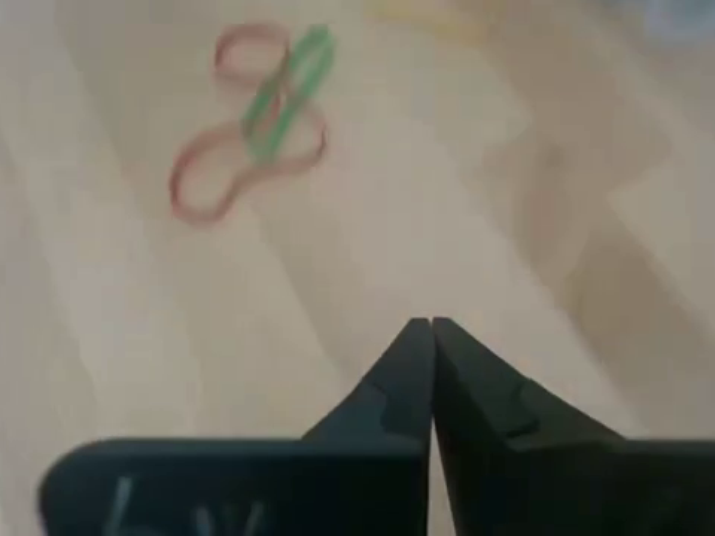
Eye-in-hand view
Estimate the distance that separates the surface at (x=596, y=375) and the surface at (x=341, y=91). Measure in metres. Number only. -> 0.18
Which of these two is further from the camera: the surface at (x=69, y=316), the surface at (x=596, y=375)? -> surface at (x=69, y=316)
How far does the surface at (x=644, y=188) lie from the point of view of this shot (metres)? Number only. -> 0.22
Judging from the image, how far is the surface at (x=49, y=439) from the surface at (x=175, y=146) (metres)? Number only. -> 0.15
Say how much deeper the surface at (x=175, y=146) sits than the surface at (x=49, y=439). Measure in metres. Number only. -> 0.04
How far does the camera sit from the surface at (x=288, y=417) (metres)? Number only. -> 0.20
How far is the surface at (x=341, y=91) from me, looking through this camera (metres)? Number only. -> 0.25
